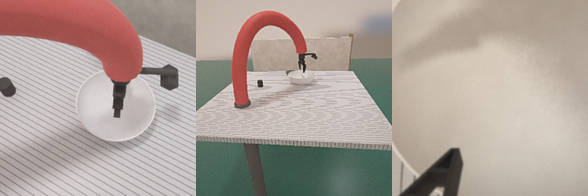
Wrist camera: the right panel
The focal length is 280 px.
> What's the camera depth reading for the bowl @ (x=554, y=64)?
Somewhere near 6.9 inches.
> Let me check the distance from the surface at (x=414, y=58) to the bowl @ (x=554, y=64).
I'd say 3.5 inches.
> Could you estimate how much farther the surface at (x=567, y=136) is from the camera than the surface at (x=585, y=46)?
1.6 inches, approximately.
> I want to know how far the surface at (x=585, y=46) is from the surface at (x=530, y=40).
~1.4 inches
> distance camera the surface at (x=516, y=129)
8.2 inches, roughly.
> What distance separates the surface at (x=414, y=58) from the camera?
I'd say 6.1 inches.
